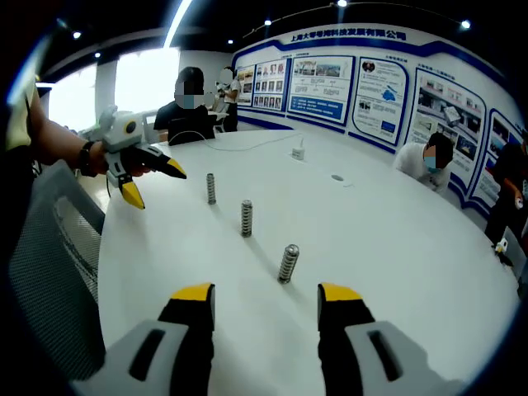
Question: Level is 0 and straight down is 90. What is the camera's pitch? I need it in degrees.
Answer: 31°

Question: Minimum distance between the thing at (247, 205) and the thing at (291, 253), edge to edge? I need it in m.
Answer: 0.080 m

